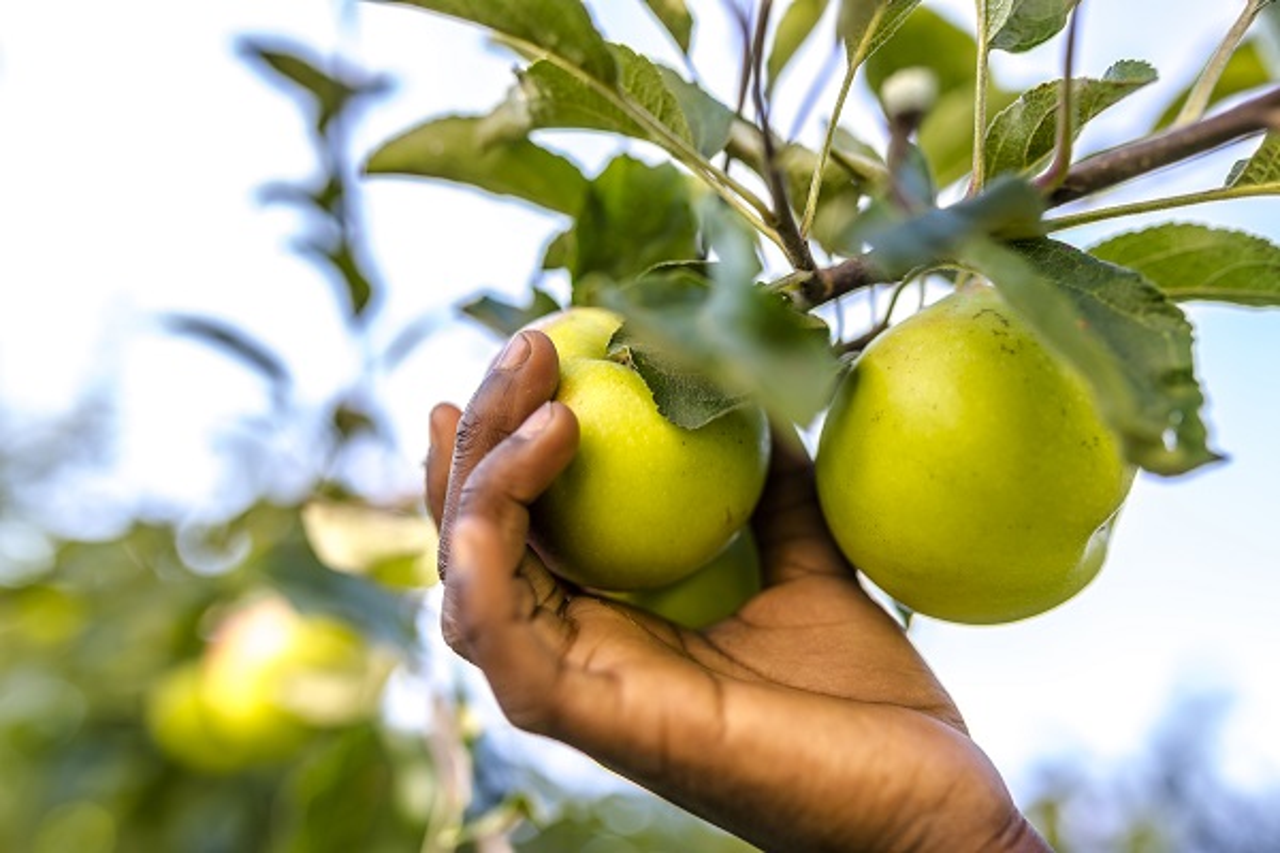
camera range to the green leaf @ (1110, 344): 0.40 meters
